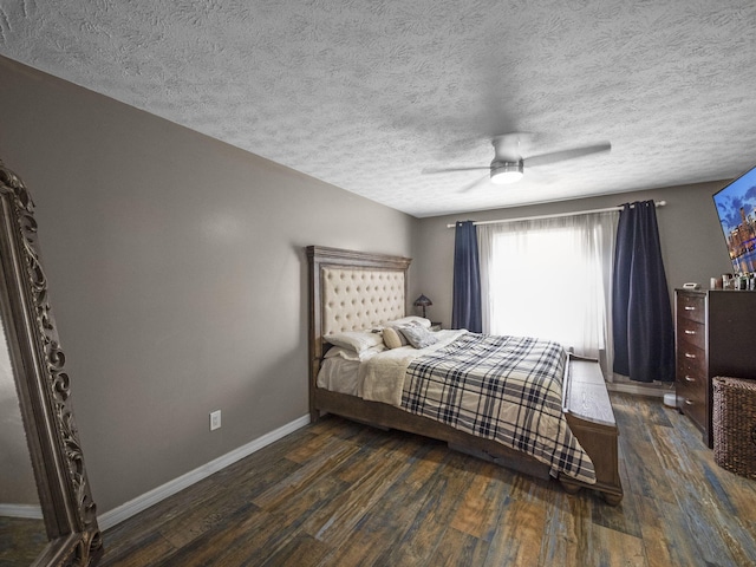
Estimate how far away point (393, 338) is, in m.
3.25
